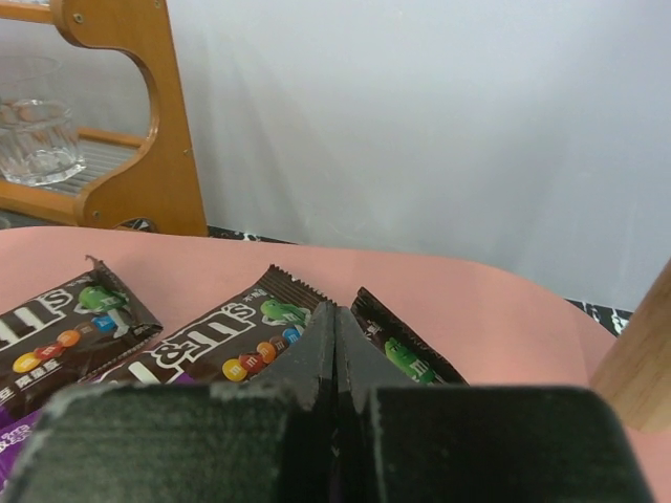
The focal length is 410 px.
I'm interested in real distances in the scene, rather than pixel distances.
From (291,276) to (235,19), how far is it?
32.8cm

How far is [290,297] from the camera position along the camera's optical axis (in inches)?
7.55

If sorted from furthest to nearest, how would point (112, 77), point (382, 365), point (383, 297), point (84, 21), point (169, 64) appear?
point (112, 77), point (169, 64), point (84, 21), point (383, 297), point (382, 365)

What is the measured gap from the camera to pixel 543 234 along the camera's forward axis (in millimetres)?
460

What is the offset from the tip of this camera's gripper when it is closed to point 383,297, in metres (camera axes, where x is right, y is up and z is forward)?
(0.024, -0.001, 0.059)

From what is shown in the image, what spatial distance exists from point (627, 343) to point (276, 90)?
39.8 cm

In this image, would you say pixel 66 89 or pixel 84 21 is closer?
pixel 84 21

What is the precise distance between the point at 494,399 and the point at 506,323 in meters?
0.179

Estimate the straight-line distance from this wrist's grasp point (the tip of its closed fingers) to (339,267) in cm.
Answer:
7.5

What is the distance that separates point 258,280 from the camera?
0.209 meters

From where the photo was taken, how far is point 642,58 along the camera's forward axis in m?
0.340

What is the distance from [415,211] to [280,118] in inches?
7.39

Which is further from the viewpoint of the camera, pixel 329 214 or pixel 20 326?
pixel 329 214

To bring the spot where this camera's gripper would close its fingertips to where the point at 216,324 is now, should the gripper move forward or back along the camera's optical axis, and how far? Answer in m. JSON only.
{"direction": "forward", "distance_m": 0.021}

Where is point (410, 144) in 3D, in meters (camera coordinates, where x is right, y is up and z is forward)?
(0.075, 0.120, 0.438)

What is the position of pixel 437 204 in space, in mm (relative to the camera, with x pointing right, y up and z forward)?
(113, 59, 474)

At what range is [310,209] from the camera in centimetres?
52.4

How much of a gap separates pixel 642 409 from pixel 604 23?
1.056ft

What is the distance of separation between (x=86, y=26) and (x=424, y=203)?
0.351 metres

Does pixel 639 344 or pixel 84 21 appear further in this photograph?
pixel 84 21

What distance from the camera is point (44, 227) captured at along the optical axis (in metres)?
0.241

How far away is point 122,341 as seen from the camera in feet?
0.552

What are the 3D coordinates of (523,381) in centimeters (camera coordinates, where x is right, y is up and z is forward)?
(7.7, -5.3, 17.1)

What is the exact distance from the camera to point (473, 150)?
424 millimetres

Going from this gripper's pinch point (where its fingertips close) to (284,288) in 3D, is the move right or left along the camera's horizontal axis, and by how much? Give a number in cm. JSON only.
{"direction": "left", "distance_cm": 2.5}

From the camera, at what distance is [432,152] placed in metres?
0.437

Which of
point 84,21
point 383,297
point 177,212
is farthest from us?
point 177,212
